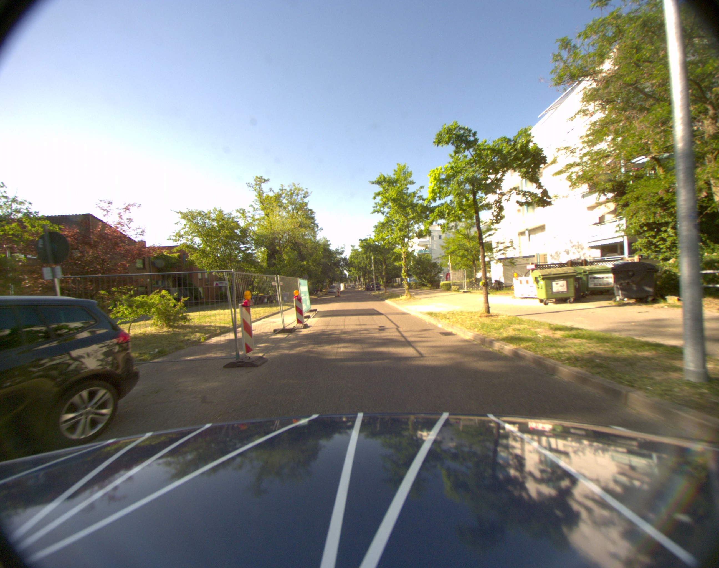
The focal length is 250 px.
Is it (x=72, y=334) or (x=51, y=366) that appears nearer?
(x=51, y=366)

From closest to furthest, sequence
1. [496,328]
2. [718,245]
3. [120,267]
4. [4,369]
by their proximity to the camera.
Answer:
[4,369] → [496,328] → [120,267] → [718,245]

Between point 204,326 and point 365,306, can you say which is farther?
point 365,306

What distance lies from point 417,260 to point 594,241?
20330mm

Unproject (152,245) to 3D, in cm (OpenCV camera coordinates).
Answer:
(-662, -132, 801)

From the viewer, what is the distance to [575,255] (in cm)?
2158

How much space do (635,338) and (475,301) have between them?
903 centimetres

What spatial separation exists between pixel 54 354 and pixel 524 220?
3403cm

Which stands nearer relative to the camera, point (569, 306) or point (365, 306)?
point (569, 306)

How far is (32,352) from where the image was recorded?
245cm

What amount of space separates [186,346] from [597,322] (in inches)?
480

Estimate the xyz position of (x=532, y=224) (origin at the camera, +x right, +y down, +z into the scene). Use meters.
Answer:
(17.99, -6.51, 26.52)

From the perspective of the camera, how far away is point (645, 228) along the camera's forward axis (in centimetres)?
1122

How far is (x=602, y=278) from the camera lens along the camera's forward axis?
1163 cm

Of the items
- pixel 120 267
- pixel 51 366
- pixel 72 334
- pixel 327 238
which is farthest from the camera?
pixel 327 238

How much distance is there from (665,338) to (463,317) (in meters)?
4.85

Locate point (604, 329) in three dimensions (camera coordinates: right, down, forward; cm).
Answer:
(612, 107, 635)

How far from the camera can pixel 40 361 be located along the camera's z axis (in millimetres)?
2545

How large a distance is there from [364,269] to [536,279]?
198 ft

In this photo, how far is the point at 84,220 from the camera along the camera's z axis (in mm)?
20862

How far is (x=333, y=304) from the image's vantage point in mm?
21383

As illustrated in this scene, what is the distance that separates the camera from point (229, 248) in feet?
77.4

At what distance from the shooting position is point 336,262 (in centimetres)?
6270
